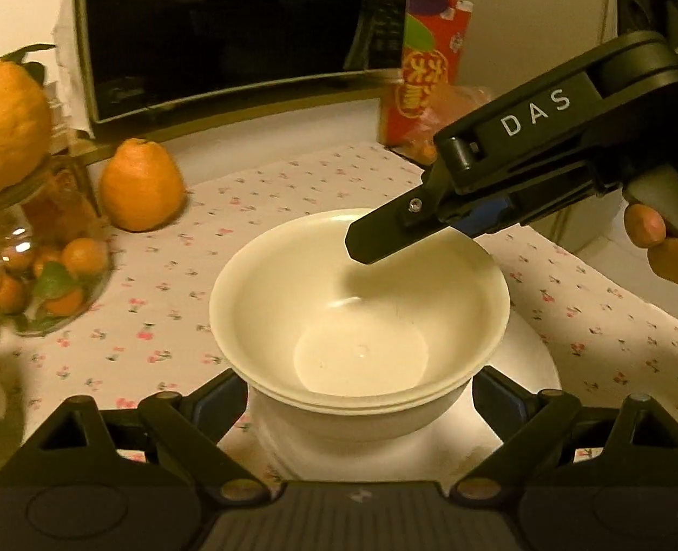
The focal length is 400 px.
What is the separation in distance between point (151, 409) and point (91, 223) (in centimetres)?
30.9

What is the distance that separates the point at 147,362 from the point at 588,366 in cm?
33.2

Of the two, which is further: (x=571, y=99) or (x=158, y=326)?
(x=158, y=326)

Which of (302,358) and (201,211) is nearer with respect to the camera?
(302,358)

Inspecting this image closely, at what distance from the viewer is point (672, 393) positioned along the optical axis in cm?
23.0

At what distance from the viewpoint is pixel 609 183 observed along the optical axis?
110 mm

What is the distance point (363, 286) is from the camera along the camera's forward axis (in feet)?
0.626

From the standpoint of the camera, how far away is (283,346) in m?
0.169

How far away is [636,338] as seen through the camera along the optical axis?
0.931 ft

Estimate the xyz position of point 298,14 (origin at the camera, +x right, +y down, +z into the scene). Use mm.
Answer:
(-52, -316, 412)

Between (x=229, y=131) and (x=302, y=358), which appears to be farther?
(x=229, y=131)

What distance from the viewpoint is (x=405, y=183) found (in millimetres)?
501

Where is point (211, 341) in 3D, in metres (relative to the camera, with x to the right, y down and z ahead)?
(-0.094, 0.048, 0.283)

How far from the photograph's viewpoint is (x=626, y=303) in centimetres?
32.1

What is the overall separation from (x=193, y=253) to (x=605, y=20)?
84.2 centimetres

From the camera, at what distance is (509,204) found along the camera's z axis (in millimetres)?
164

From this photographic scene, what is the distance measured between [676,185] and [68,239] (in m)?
0.412
